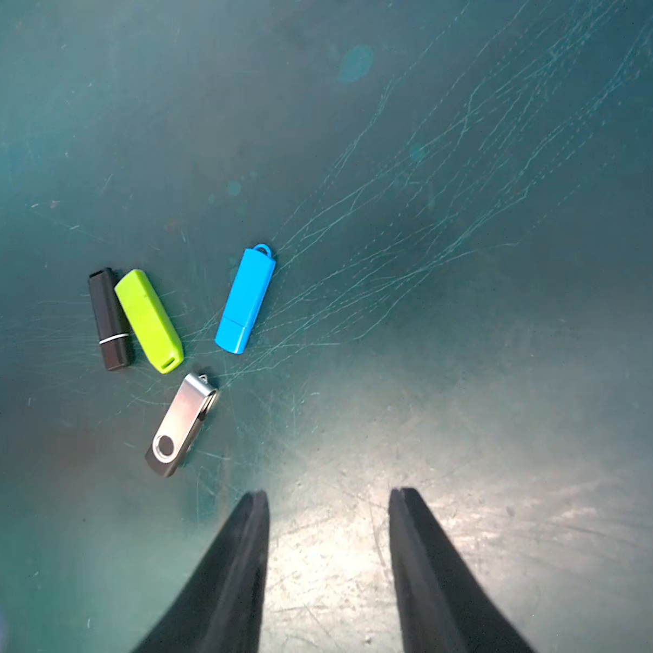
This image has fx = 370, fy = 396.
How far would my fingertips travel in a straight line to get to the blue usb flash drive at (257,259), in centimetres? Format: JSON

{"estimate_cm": 12.9}

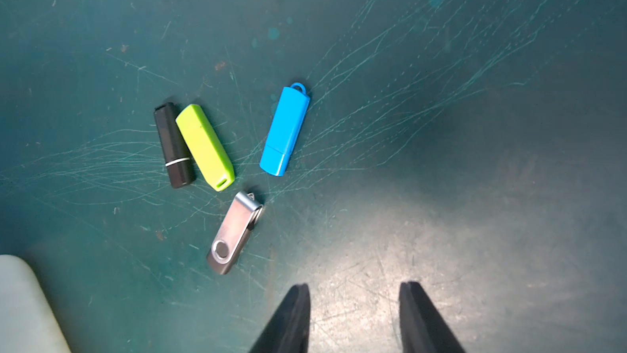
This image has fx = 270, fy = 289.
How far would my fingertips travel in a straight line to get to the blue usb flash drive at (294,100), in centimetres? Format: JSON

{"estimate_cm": 11.1}

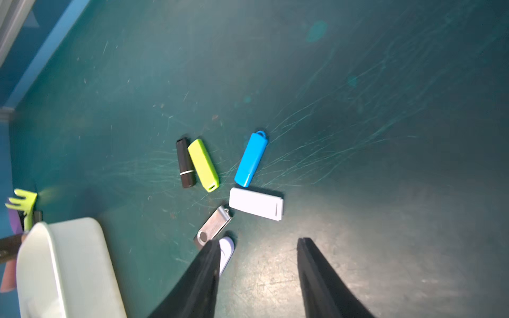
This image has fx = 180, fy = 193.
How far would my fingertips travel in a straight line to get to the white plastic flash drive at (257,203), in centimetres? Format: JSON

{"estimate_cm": 8.5}

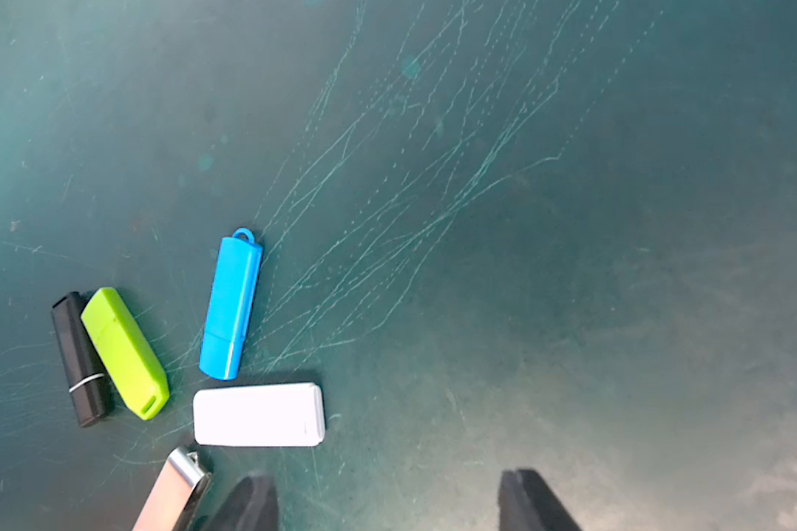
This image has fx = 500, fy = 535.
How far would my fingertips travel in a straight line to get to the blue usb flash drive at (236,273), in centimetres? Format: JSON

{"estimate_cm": 12.3}

